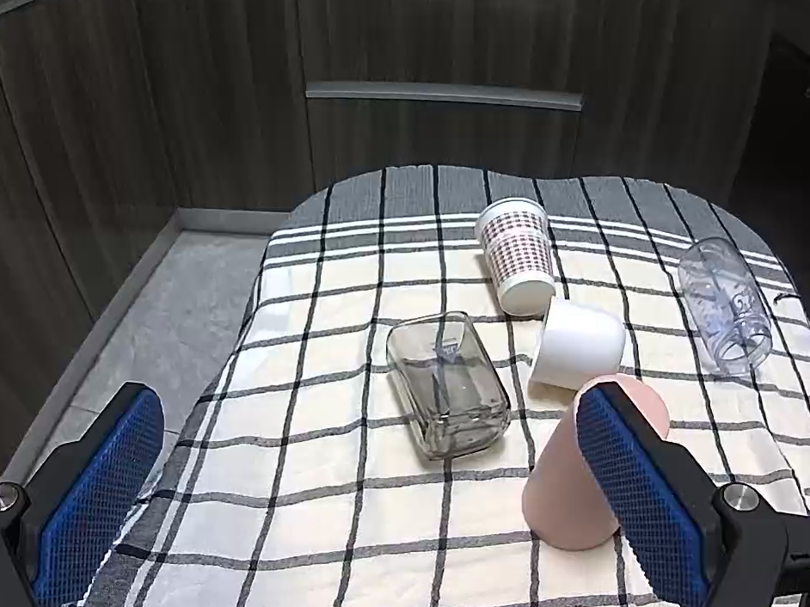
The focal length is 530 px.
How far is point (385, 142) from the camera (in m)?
1.152
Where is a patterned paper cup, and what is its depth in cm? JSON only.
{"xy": [516, 255], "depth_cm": 44.6}
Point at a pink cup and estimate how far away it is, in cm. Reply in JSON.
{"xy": [566, 492], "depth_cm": 26.0}
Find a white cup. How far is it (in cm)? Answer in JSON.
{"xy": [579, 345], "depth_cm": 35.5}
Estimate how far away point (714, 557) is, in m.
0.055
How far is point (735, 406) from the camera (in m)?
0.350
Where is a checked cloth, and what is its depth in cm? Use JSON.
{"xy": [377, 603], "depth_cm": 26.1}
